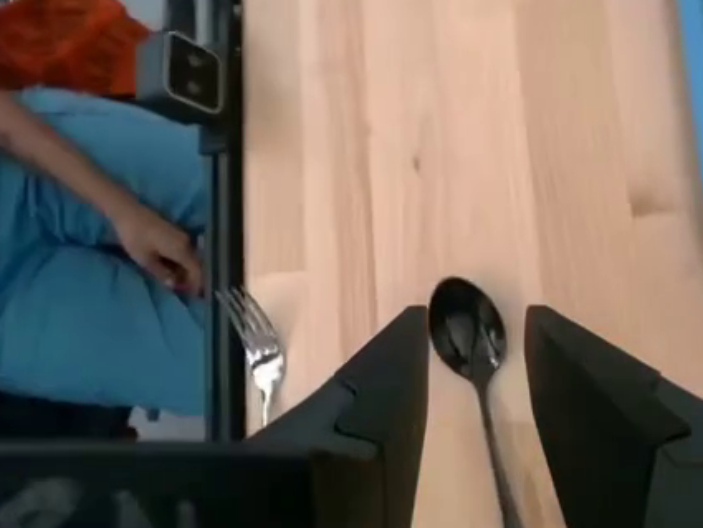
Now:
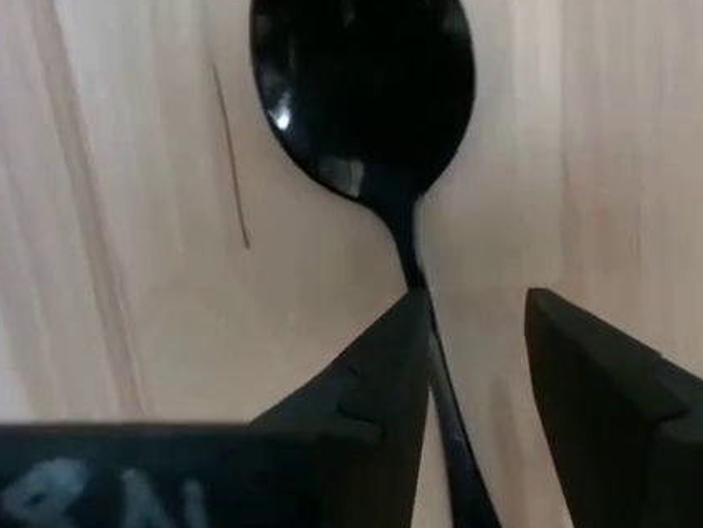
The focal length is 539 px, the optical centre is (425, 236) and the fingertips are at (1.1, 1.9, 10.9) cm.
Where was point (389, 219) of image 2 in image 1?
[478, 382]
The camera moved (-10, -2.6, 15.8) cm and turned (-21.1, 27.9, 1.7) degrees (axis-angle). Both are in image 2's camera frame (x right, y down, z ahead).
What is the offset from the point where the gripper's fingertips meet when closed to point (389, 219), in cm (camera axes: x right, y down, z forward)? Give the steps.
In image 1: (478, 382)
Lens distortion: small
Corrected for the turn = (478, 382) rotated by (21.1, -27.9, -1.7) degrees = (205, 181)
Parallax in x = 205 − 389 = -184 px
Pixels from centre = 205 − 425 = -220 px
Depth = (focal length × move right − pixels from centre × move ahead) ÷ parallax = (539 × (-10) − (-220) × 15.8) ÷ (-184) = (-5390 − (-3476)) ÷ (-184) = -1914 ÷ (-184) = 10.4 cm
Right of the camera = (x − centre x) × depth ÷ focal length = (389 − 425) × 10.4 ÷ 539 = -0.7 cm
Down from the camera = (y − centre y) × depth ÷ focal length = (219 − 236) × 10.4 ÷ 539 = -0.3 cm
From the fingertips = (right, down, depth) − fingertips = (-0.7, -0.3, 10.4) − (1.1, 1.9, 10.9) = (-1.8, -2.2, -0.5) cm
Between the fingers? no
